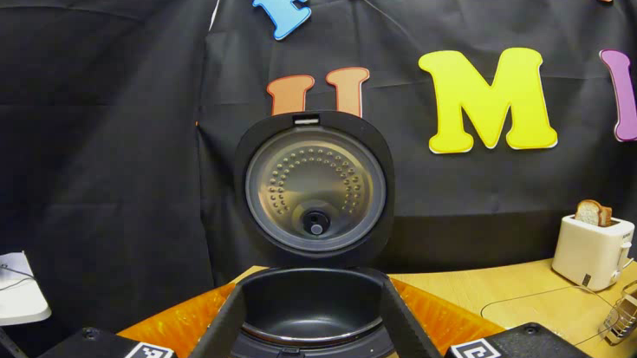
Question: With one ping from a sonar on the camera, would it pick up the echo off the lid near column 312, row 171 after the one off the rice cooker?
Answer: yes

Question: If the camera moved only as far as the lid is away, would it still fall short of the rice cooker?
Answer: no

